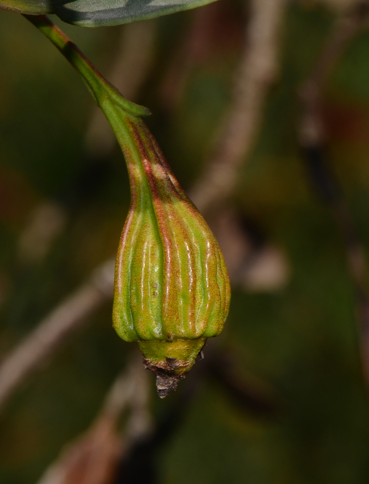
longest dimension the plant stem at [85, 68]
14 millimeters
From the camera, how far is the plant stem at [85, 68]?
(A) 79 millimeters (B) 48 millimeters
(A)
